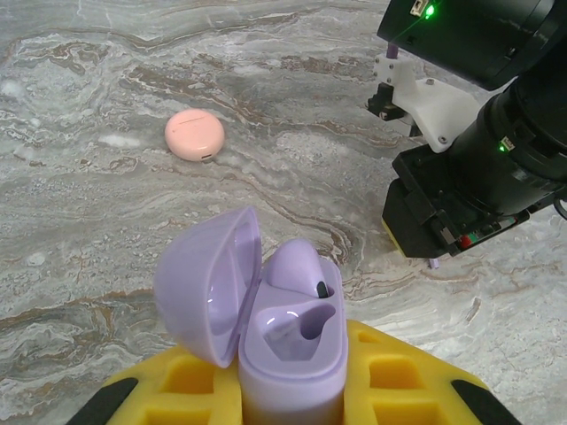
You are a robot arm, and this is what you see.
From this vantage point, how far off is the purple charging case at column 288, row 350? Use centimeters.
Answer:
6.7 centimeters.
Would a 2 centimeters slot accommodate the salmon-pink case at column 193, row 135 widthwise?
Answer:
No.
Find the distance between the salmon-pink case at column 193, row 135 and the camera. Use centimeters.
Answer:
28.8 centimeters.
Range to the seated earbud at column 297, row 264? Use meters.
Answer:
0.078 meters.
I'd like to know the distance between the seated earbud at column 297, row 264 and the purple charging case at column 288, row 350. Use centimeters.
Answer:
1.9 centimeters.
